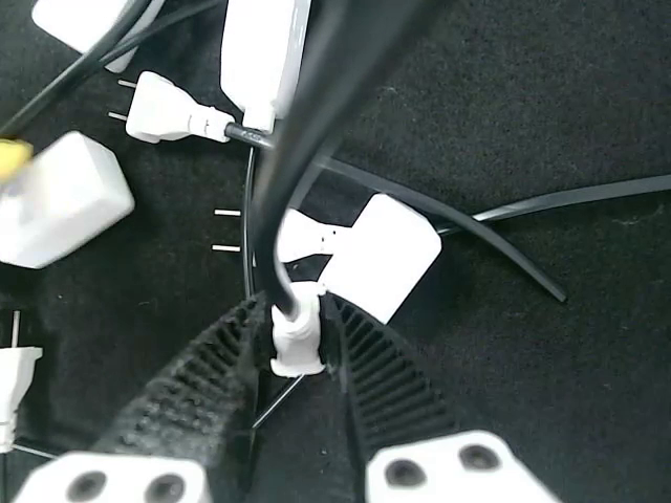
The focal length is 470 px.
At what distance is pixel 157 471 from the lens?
74mm

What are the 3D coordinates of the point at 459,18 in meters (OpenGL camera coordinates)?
(0.045, 0.080, -0.168)

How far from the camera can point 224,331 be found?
11.3 cm

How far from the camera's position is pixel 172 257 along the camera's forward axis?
0.590 feet

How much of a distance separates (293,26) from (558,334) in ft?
0.429

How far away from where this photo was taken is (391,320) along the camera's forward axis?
0.166 meters

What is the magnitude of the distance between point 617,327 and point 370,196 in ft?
0.297

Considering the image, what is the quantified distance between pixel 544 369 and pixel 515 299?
24 mm

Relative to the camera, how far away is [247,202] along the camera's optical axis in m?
0.175

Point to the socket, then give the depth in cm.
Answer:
(257, 53), 15.1 cm

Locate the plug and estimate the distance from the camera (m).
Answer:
(296, 347), 0.123 m

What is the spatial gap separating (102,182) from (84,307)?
0.178ft

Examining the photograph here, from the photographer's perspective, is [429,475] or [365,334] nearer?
[429,475]

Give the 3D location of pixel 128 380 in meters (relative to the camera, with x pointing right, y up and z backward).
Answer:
(-0.077, -0.051, -0.182)

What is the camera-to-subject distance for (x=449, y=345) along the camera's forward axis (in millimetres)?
162

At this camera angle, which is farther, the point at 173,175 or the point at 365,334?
the point at 173,175

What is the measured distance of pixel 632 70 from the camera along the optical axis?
0.157 meters

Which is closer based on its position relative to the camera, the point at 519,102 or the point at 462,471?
the point at 462,471

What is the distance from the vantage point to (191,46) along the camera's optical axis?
0.182 m
